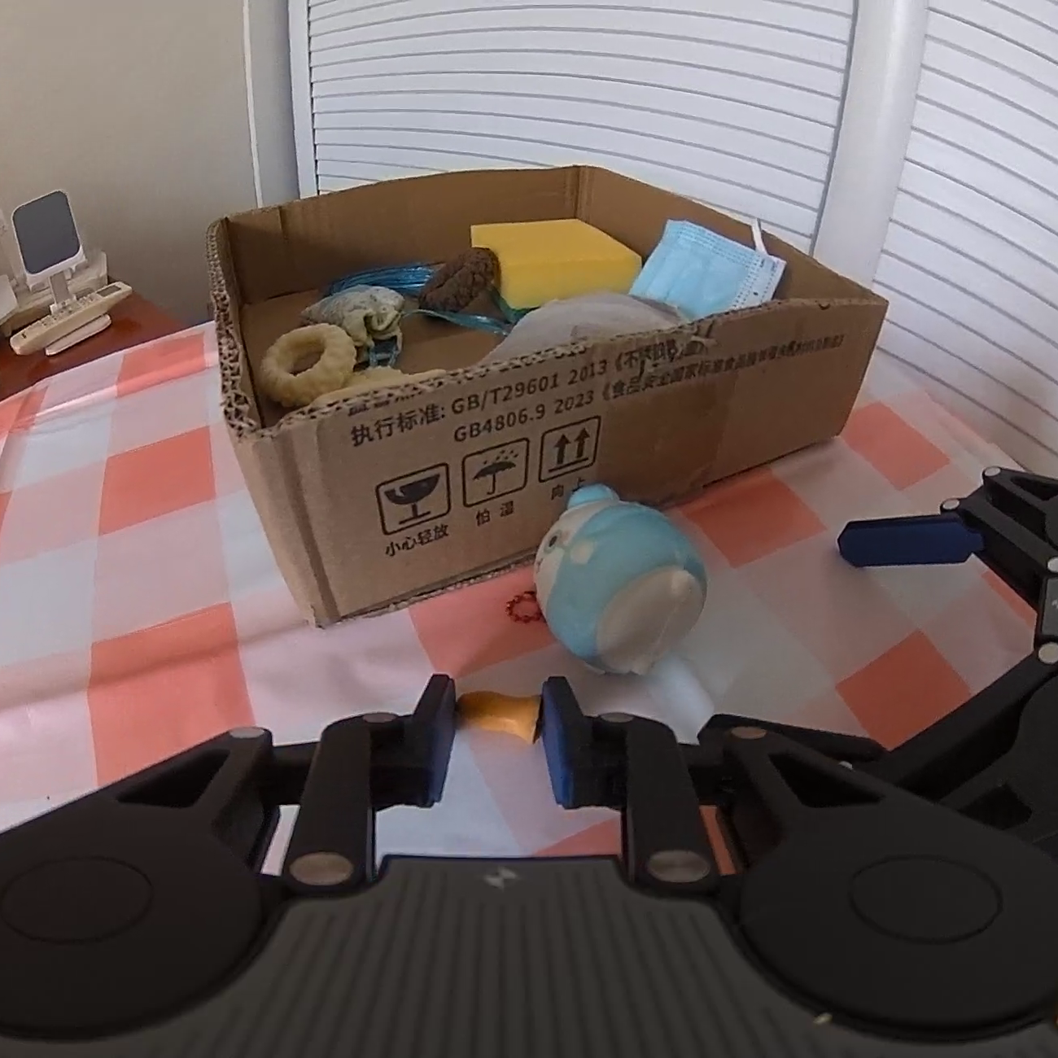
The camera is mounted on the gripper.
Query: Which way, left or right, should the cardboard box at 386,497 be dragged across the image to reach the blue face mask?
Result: right
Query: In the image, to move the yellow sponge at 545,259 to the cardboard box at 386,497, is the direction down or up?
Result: down
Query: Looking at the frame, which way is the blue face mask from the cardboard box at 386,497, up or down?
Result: up
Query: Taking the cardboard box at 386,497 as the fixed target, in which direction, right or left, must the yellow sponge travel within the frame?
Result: left
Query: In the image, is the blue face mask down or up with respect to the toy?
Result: up
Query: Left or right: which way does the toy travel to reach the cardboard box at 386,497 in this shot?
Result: left
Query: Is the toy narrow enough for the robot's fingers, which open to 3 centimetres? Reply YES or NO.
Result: NO
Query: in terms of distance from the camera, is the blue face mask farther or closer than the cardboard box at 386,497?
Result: farther
